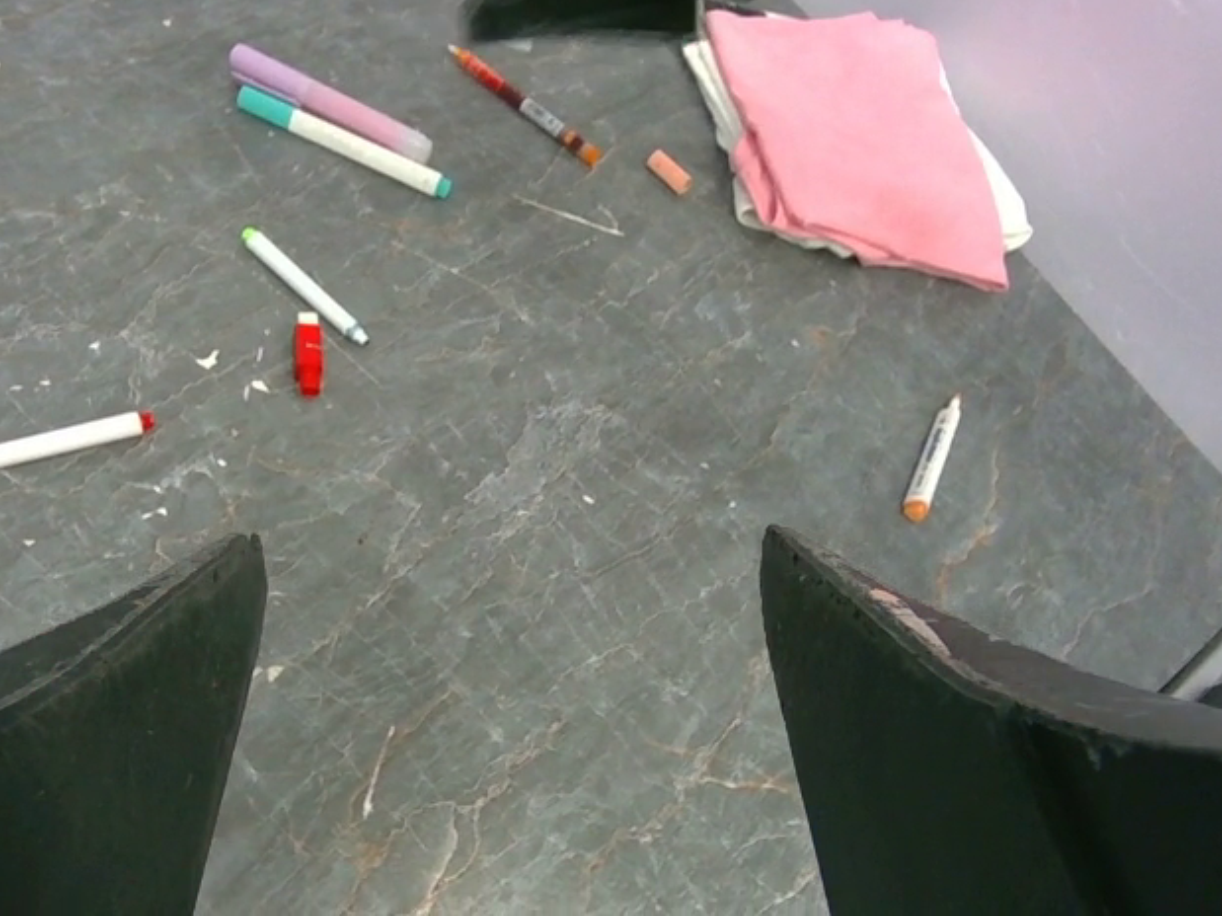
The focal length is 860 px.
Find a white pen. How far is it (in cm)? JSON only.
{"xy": [267, 253], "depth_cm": 40.9}
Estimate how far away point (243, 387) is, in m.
0.376
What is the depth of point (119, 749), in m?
0.093
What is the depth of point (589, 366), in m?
0.448
